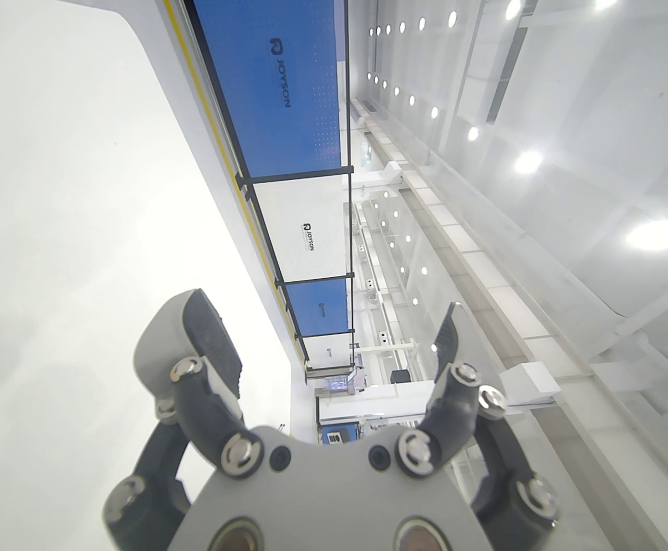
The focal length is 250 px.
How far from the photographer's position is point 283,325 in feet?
9.535

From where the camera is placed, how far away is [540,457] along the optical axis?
9.278ft

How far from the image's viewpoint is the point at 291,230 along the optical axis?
2.311 meters

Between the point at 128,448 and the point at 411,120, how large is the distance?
22.720 feet

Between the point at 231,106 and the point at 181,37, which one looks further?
the point at 231,106

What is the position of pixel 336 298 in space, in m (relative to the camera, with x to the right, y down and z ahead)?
(0.101, 0.103, 2.887)

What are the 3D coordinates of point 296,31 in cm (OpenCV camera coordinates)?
(-20.5, -165.5, 147.7)

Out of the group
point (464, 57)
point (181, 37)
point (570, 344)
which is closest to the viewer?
point (181, 37)

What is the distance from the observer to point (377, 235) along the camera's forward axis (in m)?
6.696

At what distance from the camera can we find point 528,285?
311.5 centimetres

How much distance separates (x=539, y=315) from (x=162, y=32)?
438.5cm

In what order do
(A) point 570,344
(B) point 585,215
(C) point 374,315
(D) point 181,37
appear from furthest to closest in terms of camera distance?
(C) point 374,315 → (A) point 570,344 → (B) point 585,215 → (D) point 181,37

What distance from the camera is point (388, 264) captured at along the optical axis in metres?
6.476

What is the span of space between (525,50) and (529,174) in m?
1.427

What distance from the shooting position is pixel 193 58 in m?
1.535

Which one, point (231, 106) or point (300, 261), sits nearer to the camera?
point (231, 106)

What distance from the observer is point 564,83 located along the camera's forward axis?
90.40 inches

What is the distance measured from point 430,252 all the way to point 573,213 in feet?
8.612

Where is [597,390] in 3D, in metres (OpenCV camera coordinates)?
(2.877, 1.067, 2.427)

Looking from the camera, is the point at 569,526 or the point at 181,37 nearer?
the point at 181,37

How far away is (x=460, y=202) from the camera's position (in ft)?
13.874

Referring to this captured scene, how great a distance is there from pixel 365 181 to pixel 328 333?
160.32 inches

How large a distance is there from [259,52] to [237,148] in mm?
632
